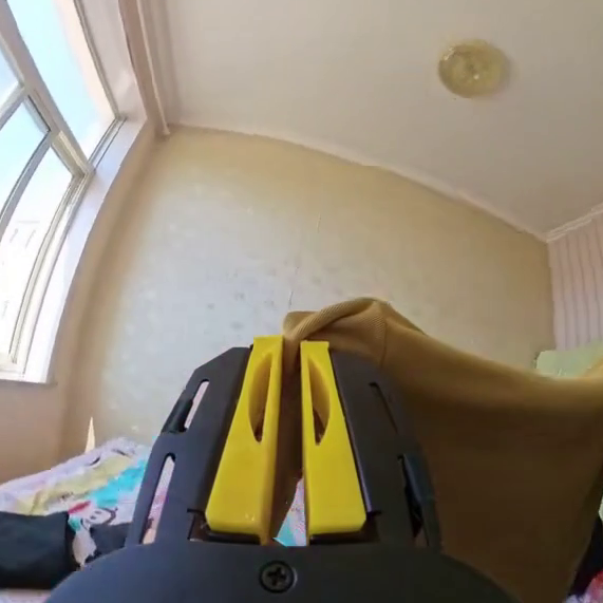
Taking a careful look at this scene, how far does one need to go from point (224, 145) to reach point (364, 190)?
3.816 feet

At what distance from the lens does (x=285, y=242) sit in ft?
6.87

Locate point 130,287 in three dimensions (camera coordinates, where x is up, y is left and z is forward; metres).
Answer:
(0.123, 1.161, 1.847)

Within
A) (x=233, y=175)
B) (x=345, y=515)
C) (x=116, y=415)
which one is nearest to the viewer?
(x=345, y=515)

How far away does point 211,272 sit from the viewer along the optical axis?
1.96m

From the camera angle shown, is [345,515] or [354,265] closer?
[345,515]

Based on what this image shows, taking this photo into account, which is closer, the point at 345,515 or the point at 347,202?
the point at 345,515

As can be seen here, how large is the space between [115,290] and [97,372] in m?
0.57

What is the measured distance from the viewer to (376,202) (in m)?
2.28

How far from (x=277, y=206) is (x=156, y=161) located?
3.392 ft

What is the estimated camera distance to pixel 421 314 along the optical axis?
212.8cm

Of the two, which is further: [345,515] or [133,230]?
[133,230]

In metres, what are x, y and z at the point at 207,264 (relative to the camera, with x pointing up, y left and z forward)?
(0.261, 0.634, 1.972)

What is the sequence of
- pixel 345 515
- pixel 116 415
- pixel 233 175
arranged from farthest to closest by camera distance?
pixel 233 175 > pixel 116 415 > pixel 345 515

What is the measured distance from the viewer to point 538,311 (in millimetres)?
2360

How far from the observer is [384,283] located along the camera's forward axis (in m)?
2.12

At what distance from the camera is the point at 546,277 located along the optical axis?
8.135 feet

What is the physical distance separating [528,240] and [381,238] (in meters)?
1.73

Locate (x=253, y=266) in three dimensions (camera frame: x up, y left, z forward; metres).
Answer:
(0.240, 0.321, 2.016)

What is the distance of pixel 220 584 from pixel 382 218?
2414mm

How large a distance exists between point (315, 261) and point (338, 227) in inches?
13.05

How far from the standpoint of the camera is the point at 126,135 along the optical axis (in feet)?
5.83

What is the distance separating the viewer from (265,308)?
6.396ft
